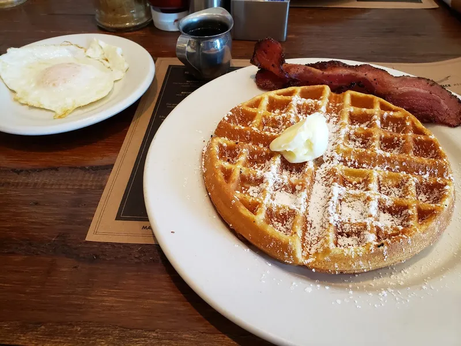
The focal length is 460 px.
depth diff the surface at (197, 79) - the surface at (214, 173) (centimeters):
16.8
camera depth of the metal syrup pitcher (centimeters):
49.1
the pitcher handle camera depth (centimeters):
49.6
